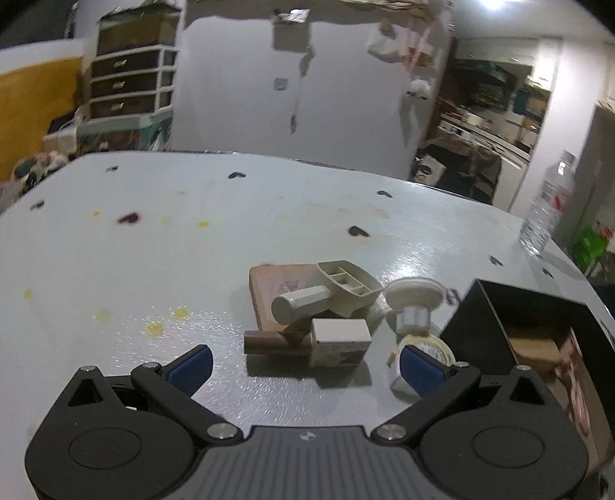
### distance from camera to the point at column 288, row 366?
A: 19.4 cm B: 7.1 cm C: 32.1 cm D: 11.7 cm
A

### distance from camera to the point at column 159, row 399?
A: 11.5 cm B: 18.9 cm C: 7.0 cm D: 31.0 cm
C

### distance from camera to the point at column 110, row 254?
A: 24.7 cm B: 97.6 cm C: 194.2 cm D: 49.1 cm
A

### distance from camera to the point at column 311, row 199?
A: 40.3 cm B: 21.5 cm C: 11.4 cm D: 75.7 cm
A

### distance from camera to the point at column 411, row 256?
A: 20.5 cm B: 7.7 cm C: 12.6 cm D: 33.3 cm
D

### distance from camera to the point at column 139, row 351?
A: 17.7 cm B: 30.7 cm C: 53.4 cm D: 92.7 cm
A

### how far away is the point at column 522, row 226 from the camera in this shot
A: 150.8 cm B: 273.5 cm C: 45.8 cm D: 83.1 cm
C

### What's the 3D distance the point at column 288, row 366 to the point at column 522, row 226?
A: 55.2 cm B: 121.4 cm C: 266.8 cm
A

